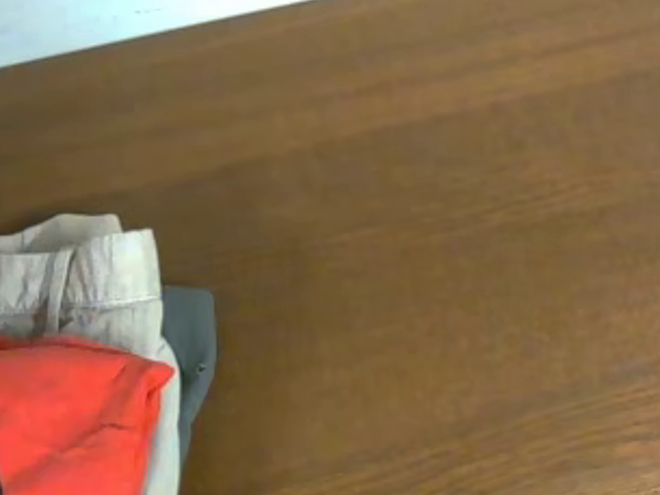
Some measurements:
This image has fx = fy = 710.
estimated 3D distance, point (394, 35) to point (626, 87): 0.189 m
point (312, 470) distance from lens: 0.438 m
point (500, 223) depth estimate: 0.498 m
depth reading for point (611, 20): 0.568 m
estimated depth of point (550, 400): 0.443 m
